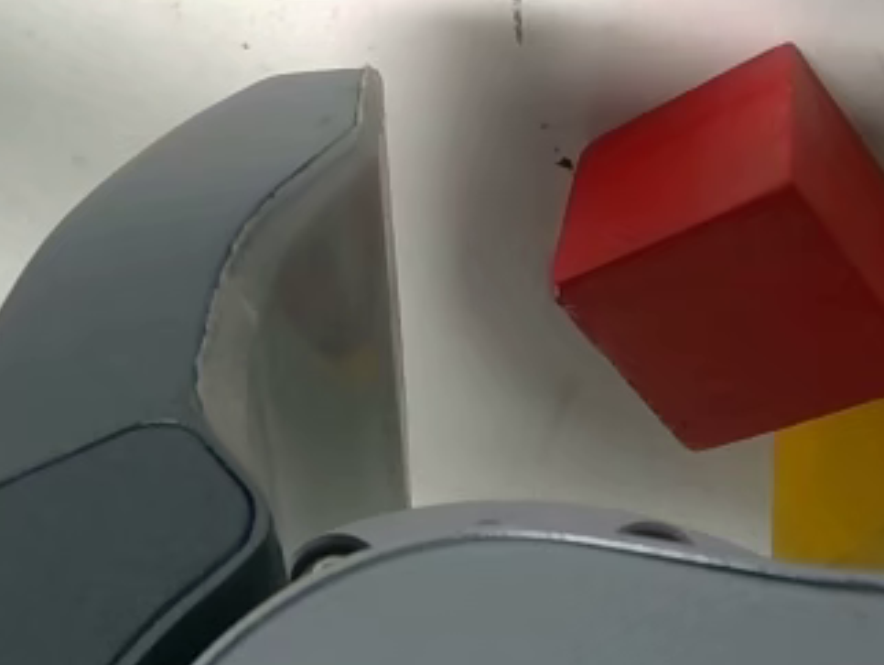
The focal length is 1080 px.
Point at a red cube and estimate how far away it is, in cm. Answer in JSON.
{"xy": [737, 254], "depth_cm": 14.5}
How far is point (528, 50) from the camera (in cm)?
18.3
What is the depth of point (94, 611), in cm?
6.5
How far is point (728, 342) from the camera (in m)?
0.154
